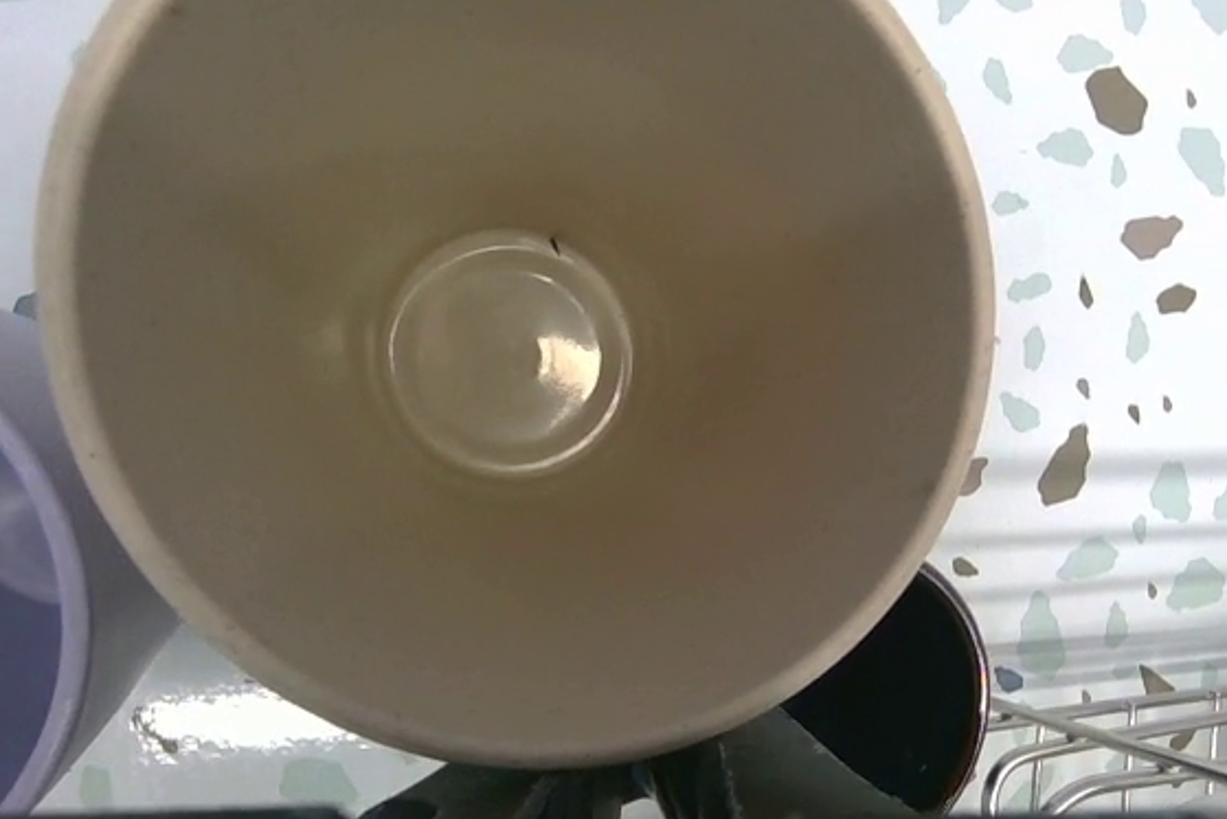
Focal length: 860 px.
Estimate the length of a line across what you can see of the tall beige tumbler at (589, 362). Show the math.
Actual size: about 8.7 cm
Endpoints: (53, 362), (988, 362)
Apparent size = 988 - 53 = 935 px
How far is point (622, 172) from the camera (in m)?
0.130
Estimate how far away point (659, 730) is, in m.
0.085
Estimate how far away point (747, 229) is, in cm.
12.3
